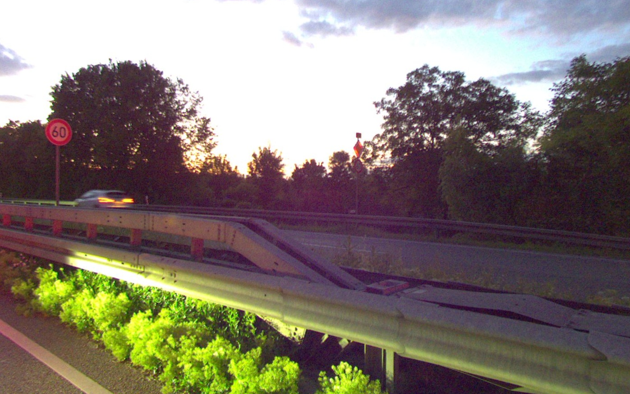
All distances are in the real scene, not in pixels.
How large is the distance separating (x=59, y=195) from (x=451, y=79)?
38560 mm

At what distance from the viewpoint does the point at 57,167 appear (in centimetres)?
4149

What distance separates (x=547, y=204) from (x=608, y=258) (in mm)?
5013

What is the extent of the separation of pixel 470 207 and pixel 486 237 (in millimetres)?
2688

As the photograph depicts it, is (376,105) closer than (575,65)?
No

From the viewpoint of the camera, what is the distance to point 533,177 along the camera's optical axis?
1765 centimetres

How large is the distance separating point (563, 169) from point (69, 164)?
126ft

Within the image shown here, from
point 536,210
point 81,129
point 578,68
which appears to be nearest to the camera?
point 578,68

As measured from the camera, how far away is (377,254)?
38.5ft

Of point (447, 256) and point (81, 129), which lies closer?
point (447, 256)

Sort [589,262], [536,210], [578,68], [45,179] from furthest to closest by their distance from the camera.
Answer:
1. [45,179]
2. [536,210]
3. [578,68]
4. [589,262]

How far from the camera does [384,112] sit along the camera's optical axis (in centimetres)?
3673

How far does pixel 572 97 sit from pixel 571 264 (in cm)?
824

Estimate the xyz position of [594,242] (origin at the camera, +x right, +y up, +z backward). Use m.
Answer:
(7.79, -1.21, -12.84)

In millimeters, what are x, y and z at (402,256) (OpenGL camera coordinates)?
(2186, -1437, -11389)

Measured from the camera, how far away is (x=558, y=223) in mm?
16295

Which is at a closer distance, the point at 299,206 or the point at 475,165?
the point at 475,165

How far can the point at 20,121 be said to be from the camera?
172 ft

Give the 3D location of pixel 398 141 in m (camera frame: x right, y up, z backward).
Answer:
(6.18, 4.02, -33.42)

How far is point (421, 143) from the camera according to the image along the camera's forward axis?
3157 centimetres

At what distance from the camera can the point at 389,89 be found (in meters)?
35.3

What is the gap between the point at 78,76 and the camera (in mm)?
37012

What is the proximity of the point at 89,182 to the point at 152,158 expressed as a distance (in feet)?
24.4
